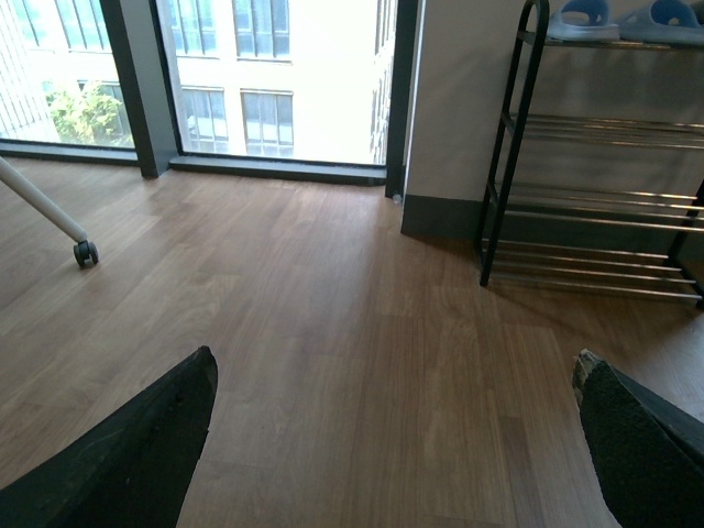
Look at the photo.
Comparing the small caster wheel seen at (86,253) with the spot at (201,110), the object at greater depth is the spot at (201,110).
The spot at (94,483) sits 0.061 m from the camera.
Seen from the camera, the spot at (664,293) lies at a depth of 0.944 m.
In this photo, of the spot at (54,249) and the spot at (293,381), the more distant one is the spot at (54,249).
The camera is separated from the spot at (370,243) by 1.161 m.
